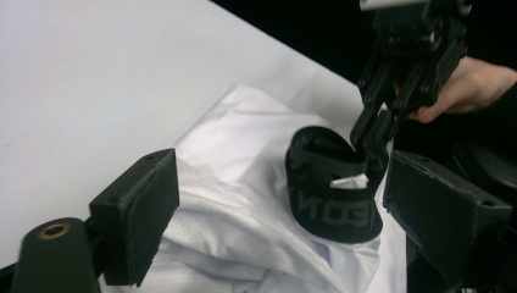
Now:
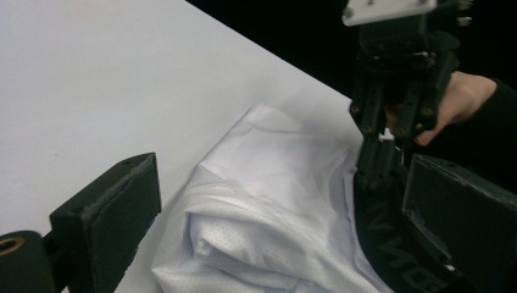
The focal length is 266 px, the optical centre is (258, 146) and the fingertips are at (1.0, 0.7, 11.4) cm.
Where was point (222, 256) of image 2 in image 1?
[183, 249]
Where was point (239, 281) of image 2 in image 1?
[204, 274]
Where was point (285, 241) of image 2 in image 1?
[248, 231]
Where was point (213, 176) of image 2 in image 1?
[181, 163]
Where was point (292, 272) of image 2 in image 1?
[257, 263]
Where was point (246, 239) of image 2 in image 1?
[208, 231]
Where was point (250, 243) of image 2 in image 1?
[212, 234]
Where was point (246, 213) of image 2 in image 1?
[206, 203]
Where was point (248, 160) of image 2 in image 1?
[222, 144]
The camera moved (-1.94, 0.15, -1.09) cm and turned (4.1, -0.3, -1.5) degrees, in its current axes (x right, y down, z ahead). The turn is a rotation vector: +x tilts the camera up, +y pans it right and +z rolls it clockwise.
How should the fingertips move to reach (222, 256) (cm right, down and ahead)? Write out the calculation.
Match in image 1: (183, 249)
Lens distortion: small
Corrected for the turn = (183, 249) rotated by (-4.1, 0.3, 1.5) degrees = (179, 269)
Disparity in x = 179 - 222 = -43 px
Pixels from centre = 179 - 258 = -79 px
Depth = (focal length * move right - pixels from centre * move ahead) / disparity = (266 * (-1.94) - (-79) * (-1.09)) / (-43) = (-516.04 - 86.11) / (-43) = -602.15 / (-43) = 14.0 cm
Right of the camera = (x - centre x) * depth / focal length = (222 - 258) * 14.0 / 266 = -1.9 cm
Down from the camera = (y - centre y) * depth / focal length = (256 - 146) * 14.0 / 266 = 5.8 cm
From the fingertips = (right, down, depth) - fingertips = (-1.9, 5.8, 14.0) - (1.0, 0.7, 11.4) = (-2.9, 5.1, 2.6) cm
If I closed now, would that point be between the fingertips? no
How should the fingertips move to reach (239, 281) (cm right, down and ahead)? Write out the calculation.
Match in image 1: (204, 274)
Lens distortion: small
Corrected for the turn = (204, 274) rotated by (-4.1, 0.3, 1.5) degrees = (200, 297)
Disparity in x = 200 - 239 = -39 px
Pixels from centre = 200 - 258 = -58 px
Depth = (focal length * move right - pixels from centre * move ahead) / disparity = (266 * (-1.94) - (-58) * (-1.09)) / (-39) = (-516.04 - 63.22) / (-39) = -579.26 / (-39) = 14.9 cm
Right of the camera = (x - centre x) * depth / focal length = (239 - 258) * 14.9 / 266 = -1.1 cm
Down from the camera = (y - centre y) * depth / focal length = (281 - 146) * 14.9 / 266 = 7.6 cm
From the fingertips = (right, down, depth) - fingertips = (-1.1, 7.6, 14.9) - (1.0, 0.7, 11.4) = (-2.1, 6.9, 3.5) cm
If I closed now, would that point be between the fingertips? no
